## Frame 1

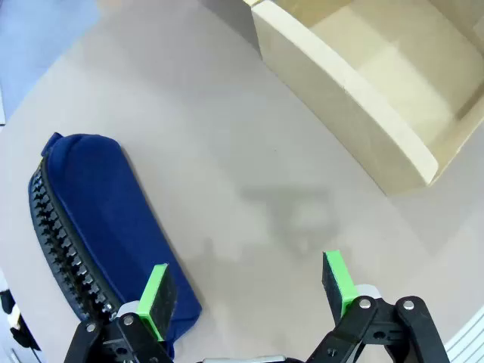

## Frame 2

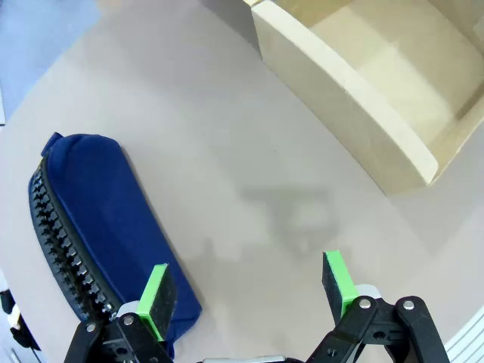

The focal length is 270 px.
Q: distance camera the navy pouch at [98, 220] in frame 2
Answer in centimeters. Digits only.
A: 20.3
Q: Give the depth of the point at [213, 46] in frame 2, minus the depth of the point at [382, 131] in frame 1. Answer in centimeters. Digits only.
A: 10.9
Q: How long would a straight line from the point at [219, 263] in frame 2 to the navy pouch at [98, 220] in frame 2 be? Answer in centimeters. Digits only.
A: 11.6
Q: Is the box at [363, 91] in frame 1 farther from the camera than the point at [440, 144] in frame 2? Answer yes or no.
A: no
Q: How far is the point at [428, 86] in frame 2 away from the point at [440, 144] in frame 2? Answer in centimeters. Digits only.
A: 6.7
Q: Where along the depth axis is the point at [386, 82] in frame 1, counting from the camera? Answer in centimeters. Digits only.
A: 24.1
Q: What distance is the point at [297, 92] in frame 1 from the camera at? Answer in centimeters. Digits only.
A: 24.9
